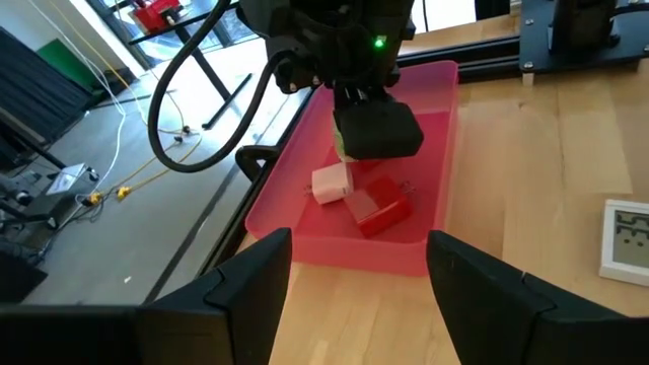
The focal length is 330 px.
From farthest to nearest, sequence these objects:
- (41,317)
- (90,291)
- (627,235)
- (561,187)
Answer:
(90,291) > (561,187) > (627,235) > (41,317)

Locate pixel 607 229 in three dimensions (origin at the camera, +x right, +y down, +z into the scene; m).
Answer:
(0.214, 0.033, 0.247)

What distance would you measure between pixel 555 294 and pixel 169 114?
3.523 m

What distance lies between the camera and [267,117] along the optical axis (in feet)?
7.996

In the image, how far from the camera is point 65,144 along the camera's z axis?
3.739 m

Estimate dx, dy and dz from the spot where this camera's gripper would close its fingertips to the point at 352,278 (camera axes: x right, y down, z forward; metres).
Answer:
(0.014, 0.071, 0.210)

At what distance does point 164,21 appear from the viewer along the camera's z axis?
2.036 metres

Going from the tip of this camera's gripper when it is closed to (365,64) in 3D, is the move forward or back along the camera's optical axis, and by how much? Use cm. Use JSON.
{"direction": "forward", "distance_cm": 15.2}

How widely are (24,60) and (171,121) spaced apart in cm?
212.2

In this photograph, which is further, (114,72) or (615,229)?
(114,72)

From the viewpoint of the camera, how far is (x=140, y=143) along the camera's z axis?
117.39 inches

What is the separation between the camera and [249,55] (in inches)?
130.90

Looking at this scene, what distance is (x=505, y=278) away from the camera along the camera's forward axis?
0.071 meters

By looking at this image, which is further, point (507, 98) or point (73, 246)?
point (73, 246)

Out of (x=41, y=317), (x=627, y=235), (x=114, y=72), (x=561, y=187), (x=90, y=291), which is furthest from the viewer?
(x=114, y=72)

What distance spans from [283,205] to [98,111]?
4.812 meters

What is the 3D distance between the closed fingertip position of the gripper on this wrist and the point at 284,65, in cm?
19.4

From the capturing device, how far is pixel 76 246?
2.223 metres

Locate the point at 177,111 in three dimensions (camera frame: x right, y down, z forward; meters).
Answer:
(-1.419, -0.710, 3.099)

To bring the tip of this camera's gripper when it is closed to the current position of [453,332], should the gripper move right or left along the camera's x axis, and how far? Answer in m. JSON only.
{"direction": "right", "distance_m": 0.024}

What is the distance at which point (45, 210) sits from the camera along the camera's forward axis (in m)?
2.508

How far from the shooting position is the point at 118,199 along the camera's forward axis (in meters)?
2.452

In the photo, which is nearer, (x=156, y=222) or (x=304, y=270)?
(x=304, y=270)

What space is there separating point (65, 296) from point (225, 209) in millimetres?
1080

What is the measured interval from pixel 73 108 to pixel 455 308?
5034 millimetres

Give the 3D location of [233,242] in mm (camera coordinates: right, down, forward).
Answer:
(-115, 70, 402)

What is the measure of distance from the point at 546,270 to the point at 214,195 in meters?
1.964
